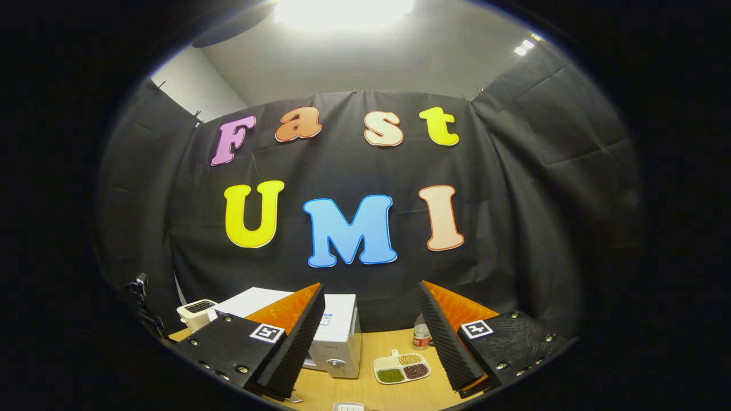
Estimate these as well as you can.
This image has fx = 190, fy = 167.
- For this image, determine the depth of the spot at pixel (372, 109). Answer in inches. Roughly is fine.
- About 30 in from the camera.
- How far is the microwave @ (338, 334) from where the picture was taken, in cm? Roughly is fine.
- 30 cm or so.
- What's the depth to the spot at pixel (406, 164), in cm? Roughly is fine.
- Roughly 73 cm from the viewpoint.
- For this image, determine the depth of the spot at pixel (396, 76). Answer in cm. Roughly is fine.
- I'd say 146 cm.
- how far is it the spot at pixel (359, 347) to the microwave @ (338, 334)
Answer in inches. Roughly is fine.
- It's about 8 in.
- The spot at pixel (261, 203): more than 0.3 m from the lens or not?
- Yes
